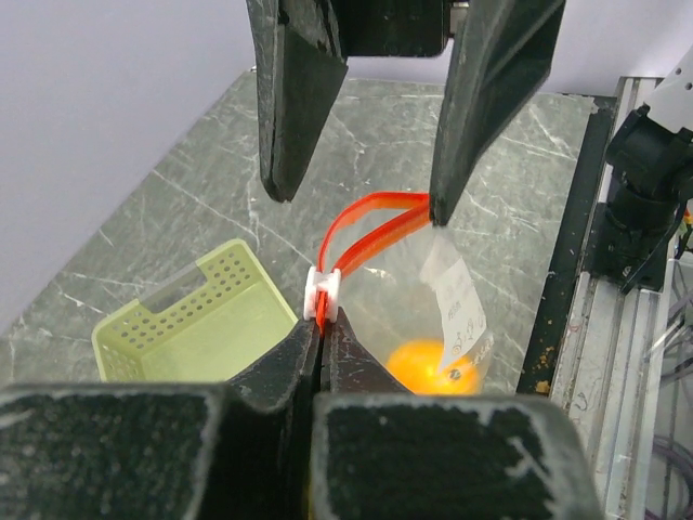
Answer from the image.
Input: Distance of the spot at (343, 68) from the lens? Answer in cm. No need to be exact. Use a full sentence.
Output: The spot at (343, 68) has a depth from the camera of 15 centimetres.
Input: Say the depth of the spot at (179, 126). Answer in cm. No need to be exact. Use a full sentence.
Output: In this image, the depth of the spot at (179, 126) is roughly 83 centimetres.
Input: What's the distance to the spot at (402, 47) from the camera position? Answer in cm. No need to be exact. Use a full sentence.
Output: The z-distance from the camera to the spot at (402, 47) is 16 centimetres.
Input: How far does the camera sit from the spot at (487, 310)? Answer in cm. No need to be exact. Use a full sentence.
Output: In camera coordinates, the spot at (487, 310) has a depth of 49 centimetres.
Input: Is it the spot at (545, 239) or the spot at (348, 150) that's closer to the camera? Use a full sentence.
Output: Of the spot at (545, 239) and the spot at (348, 150), nearest the camera position is the spot at (545, 239).
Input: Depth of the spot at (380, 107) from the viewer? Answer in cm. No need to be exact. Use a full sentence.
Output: The depth of the spot at (380, 107) is 76 centimetres.
